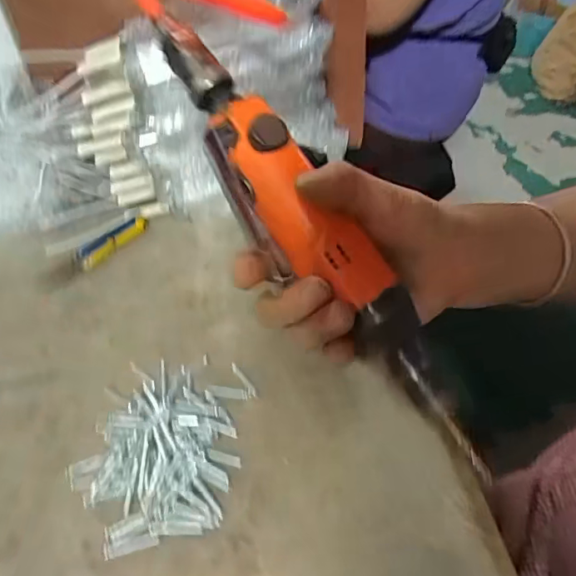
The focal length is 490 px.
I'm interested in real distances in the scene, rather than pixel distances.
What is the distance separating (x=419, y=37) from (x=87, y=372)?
0.795 m

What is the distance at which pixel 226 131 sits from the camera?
23.3 centimetres

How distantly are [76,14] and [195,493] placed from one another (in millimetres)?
362

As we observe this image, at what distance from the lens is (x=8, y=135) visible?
378 mm

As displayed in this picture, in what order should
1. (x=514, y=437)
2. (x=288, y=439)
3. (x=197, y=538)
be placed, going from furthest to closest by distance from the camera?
1. (x=514, y=437)
2. (x=288, y=439)
3. (x=197, y=538)

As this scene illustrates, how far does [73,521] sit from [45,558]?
0.065 ft

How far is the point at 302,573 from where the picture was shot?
239 millimetres

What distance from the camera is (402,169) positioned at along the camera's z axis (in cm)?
96.0

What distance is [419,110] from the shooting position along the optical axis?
92.0cm

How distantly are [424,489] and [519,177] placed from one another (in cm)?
193.0

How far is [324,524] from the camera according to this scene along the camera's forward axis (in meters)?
0.254

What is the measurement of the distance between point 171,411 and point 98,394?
5.4 cm

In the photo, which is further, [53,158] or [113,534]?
[53,158]

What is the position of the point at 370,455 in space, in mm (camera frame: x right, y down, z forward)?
(48, 96, 276)

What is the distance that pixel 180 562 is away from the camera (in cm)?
24.8

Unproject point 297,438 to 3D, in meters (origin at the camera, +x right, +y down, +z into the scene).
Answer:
(0.006, 0.088, 0.286)

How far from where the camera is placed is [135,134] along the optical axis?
391 millimetres

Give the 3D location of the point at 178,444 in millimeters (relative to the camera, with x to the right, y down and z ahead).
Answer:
(-61, 89, 280)

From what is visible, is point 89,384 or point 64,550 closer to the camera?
point 64,550

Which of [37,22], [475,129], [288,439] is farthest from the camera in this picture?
[475,129]

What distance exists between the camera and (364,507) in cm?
25.8

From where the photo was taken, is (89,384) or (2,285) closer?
(89,384)

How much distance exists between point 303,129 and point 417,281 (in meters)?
0.224
